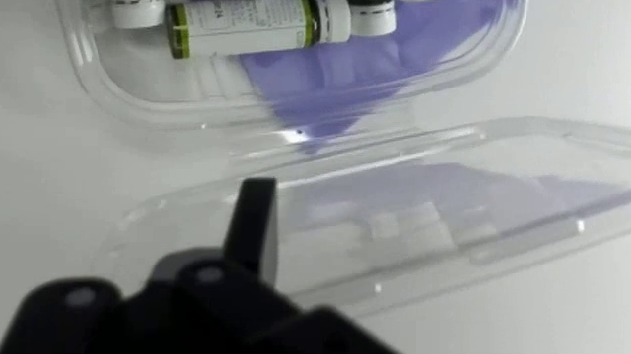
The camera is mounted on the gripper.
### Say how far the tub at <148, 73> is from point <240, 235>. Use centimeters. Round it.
21 cm

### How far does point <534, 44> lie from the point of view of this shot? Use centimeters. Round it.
37 cm

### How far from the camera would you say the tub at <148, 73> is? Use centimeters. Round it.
33 cm

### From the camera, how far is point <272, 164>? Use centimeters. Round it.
36 cm

